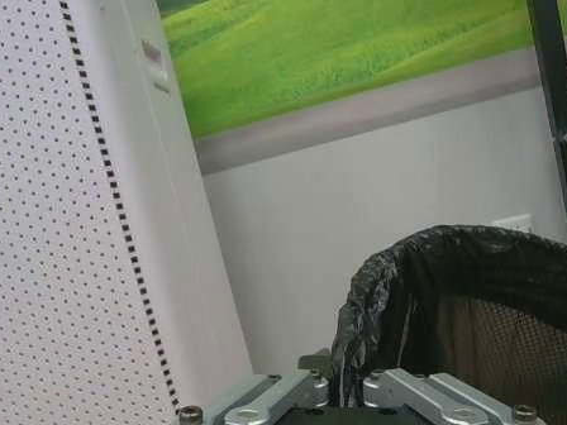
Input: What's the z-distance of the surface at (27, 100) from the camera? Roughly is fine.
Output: About 25 in from the camera.
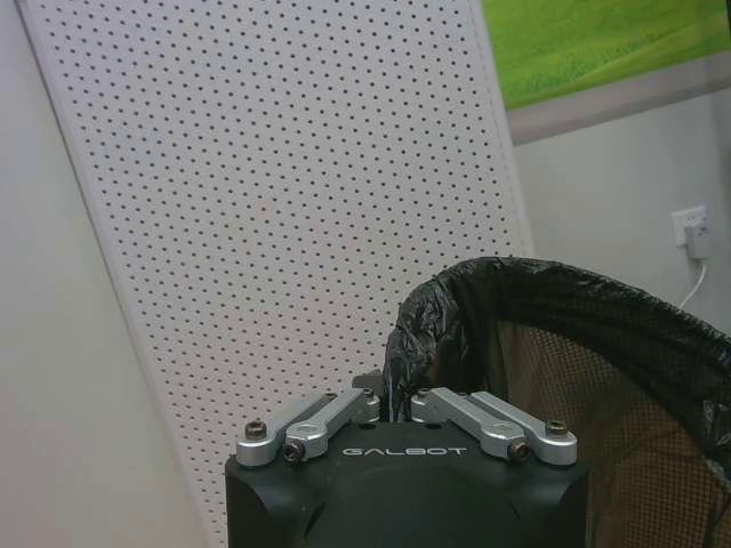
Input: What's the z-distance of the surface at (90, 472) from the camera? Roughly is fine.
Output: About 26 in from the camera.
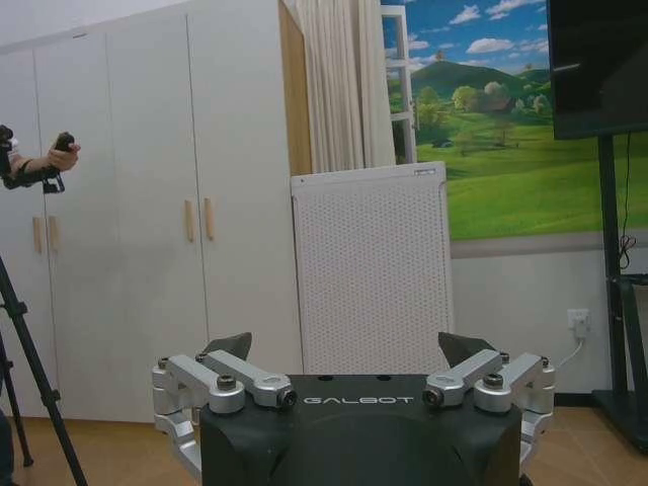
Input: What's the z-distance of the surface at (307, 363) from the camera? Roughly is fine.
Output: About 59 in from the camera.
